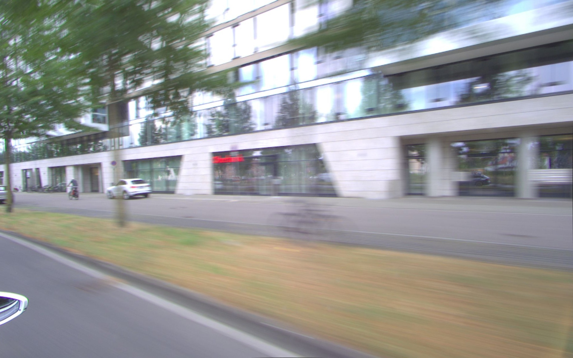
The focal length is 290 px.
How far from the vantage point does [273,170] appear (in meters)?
21.6

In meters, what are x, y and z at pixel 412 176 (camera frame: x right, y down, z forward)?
(7.94, -0.48, 18.56)

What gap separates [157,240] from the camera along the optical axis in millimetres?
6829

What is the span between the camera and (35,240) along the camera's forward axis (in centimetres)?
762

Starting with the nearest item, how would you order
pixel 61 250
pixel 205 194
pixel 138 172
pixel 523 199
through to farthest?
pixel 61 250, pixel 523 199, pixel 205 194, pixel 138 172

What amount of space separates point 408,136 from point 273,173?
9432 millimetres

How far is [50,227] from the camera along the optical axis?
29.0ft

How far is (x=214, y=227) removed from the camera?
30.8 ft

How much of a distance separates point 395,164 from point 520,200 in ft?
19.7

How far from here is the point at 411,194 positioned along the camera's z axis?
60.9ft

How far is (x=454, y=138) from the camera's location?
1702 cm

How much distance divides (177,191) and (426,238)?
2460cm

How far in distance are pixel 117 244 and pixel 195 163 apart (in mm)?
20396

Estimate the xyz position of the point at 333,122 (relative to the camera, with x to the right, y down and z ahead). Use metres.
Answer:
(3.01, -3.82, 18.87)

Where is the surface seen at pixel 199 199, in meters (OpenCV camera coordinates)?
(-6.18, 1.04, 20.67)

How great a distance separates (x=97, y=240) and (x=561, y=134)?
20.1 meters

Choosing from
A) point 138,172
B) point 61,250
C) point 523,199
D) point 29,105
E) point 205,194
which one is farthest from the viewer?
point 138,172

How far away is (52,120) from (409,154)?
20.8 meters

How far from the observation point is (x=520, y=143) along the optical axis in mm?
16612

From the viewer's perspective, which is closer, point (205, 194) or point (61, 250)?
point (61, 250)

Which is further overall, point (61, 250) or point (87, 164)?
point (87, 164)

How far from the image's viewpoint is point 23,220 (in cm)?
1077

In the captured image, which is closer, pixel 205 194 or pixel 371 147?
pixel 371 147
